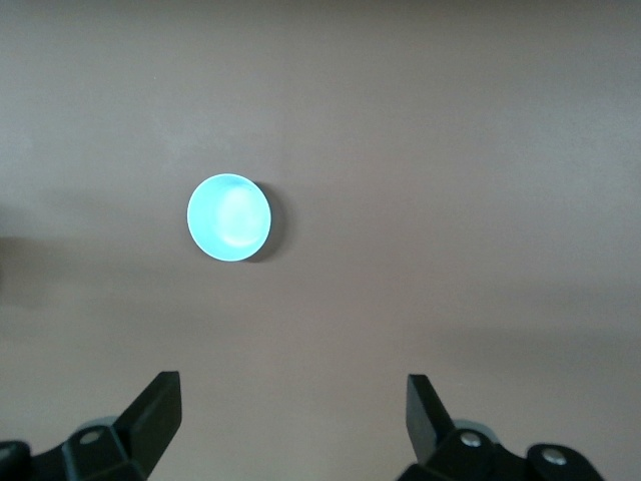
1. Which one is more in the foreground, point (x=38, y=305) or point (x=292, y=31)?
point (x=292, y=31)
